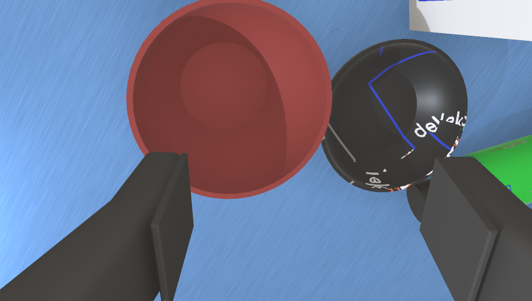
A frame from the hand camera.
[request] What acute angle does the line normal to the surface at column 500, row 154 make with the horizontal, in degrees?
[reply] 15
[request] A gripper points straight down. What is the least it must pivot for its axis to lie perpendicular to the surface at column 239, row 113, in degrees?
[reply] 0
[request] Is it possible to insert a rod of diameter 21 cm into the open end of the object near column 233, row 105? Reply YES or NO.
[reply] NO
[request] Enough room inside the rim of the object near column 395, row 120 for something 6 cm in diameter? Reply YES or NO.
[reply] YES
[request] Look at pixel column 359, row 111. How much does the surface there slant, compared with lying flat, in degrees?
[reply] 0
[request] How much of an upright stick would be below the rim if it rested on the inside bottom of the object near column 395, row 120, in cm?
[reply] 3
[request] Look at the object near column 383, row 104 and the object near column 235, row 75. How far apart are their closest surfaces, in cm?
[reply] 1
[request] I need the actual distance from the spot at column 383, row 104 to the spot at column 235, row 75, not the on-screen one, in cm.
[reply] 11
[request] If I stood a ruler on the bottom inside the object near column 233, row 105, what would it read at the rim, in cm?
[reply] 5
